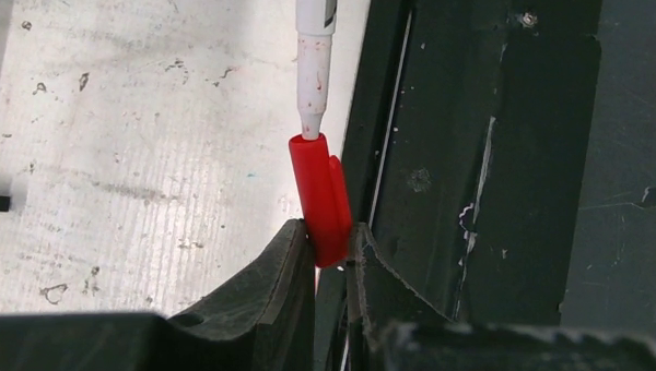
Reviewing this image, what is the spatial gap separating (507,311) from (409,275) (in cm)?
6.9

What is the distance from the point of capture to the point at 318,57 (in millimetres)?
118

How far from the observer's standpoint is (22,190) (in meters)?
0.27

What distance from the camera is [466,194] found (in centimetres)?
30.0

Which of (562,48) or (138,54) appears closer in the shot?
(138,54)

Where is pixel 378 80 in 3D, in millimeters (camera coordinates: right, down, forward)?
(33, -67, 299)

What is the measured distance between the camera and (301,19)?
0.370 ft

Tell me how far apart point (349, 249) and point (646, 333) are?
0.30m

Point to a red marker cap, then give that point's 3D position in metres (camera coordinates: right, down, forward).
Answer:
(320,195), at (-0.002, 0.003, 0.136)

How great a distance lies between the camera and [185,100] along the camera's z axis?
0.929ft

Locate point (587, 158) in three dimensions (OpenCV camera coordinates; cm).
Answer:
(17.4, -1.8, 30.9)

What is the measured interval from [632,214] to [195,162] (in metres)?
0.29

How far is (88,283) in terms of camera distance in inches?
10.77

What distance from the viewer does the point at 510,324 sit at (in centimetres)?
29.5

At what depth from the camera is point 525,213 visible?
30.2cm

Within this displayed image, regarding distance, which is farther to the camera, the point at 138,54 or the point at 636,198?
the point at 636,198

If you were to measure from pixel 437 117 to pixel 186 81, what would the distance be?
15.7 centimetres
